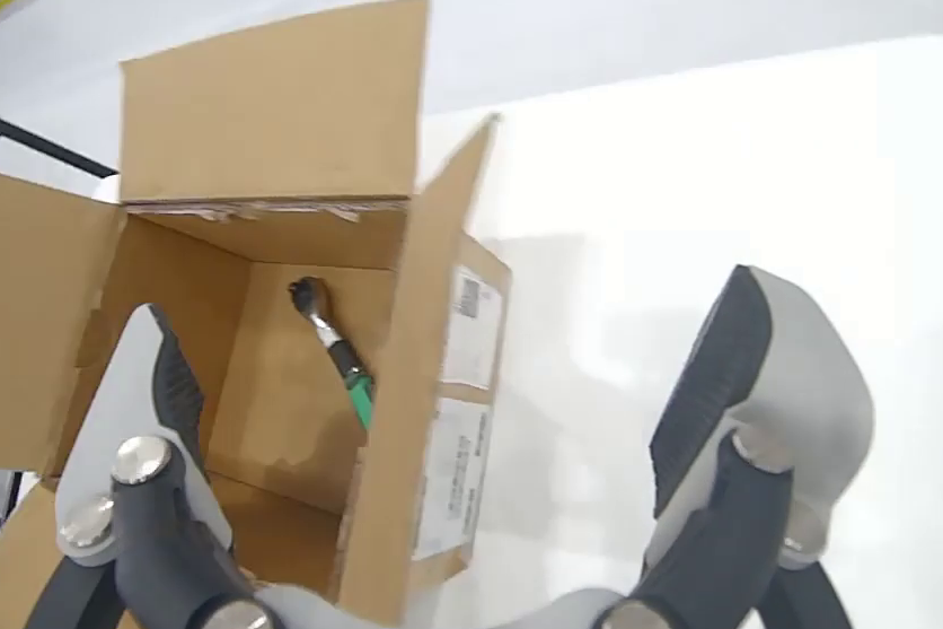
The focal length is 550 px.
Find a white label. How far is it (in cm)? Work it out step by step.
Pixel: (457, 453)
Opposite edges: (442, 553), (464, 401)
Span in the image = sqrt((464 - 442)**2 + (553 - 401)**2) = 154 px
Physical span ~ 9.9 cm
Depth = focal length * physical span / span in the image = 550 * 9.9 / 154 = 35.4 cm
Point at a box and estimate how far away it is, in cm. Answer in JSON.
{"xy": [266, 163], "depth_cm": 37.5}
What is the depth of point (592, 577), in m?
0.369
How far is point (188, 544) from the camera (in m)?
0.074
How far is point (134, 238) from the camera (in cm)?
46.9
